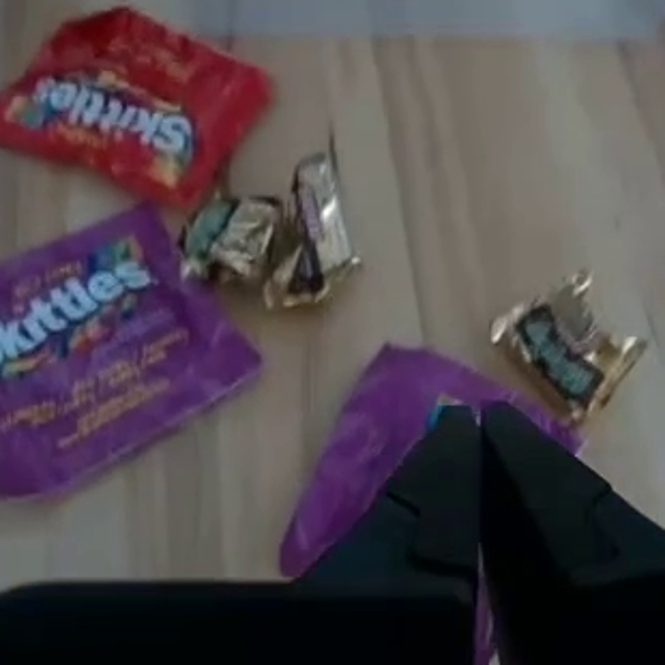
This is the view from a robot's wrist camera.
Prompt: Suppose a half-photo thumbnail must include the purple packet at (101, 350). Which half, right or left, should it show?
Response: left

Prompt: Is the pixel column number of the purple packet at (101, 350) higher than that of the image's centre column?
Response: no

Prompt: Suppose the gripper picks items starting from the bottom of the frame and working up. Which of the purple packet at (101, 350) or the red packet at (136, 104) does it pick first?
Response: the purple packet

